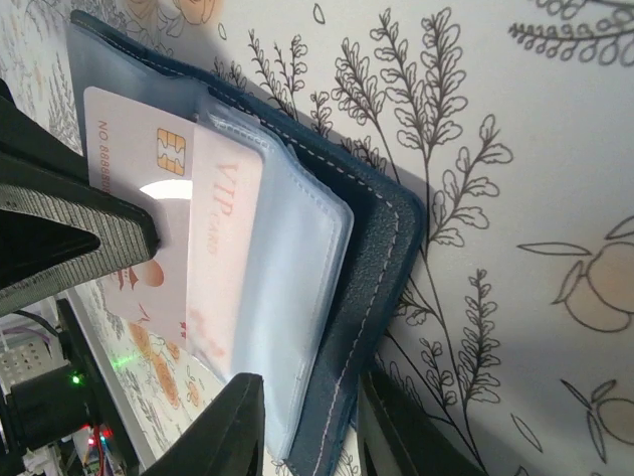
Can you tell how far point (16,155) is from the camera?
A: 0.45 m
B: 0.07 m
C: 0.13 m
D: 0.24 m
C

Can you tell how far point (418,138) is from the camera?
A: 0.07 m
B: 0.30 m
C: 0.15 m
A

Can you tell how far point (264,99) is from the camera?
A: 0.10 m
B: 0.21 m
A

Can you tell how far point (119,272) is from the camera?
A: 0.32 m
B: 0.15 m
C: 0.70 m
B

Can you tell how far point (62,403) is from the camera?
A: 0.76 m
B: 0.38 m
B

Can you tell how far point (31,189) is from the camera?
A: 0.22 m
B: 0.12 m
B

